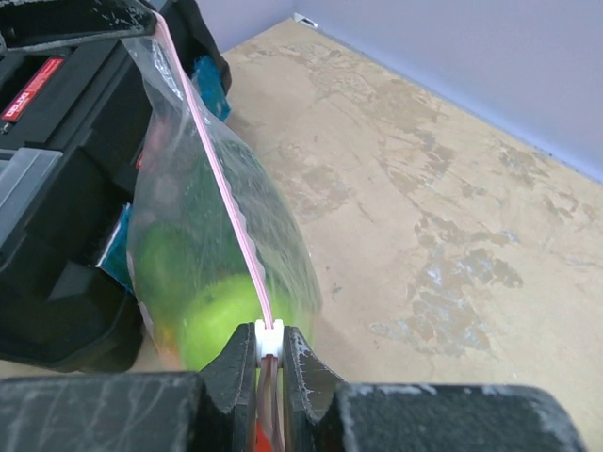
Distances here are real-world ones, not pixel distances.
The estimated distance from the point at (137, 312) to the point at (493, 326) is 34.6 cm.
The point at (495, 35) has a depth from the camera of 53.3 cm.
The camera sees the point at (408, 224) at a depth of 49.5 cm.
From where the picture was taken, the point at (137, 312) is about 36.1 cm away.
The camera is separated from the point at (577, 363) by 39.4 cm.
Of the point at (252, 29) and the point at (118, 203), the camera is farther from the point at (252, 29).
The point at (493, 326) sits 41.8 cm from the camera.
